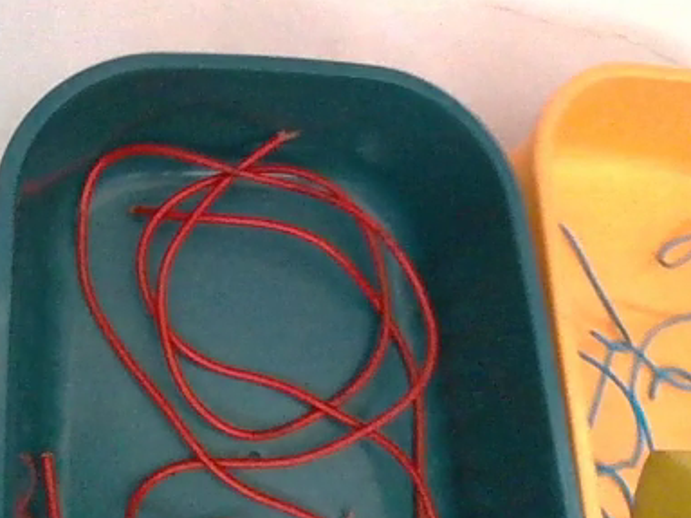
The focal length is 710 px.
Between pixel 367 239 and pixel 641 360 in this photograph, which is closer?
pixel 367 239

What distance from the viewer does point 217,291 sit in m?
0.26

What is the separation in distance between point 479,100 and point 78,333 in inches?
7.98

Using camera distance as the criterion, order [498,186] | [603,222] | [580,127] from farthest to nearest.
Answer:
[603,222] → [580,127] → [498,186]

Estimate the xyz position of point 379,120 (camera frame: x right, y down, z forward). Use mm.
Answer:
(12, -49, 251)

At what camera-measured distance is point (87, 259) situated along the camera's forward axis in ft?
0.80

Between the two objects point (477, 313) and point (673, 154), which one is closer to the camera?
point (477, 313)

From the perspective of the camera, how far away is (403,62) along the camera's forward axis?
31.9 cm

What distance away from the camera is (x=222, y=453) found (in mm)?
247

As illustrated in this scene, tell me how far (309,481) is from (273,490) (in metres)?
0.01

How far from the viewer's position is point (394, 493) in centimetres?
26.5

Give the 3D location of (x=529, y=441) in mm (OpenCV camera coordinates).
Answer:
(57, 57, 231)

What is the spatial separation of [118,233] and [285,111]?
2.96 inches

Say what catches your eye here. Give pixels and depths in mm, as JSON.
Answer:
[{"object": "teal tray", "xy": [2, 336], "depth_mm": 172}, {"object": "orange tray", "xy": [554, 210], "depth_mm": 245}]

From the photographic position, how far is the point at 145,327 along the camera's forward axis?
0.810 ft

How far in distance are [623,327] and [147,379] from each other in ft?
0.66

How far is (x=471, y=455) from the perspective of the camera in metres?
0.26

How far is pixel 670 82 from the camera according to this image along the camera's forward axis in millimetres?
281
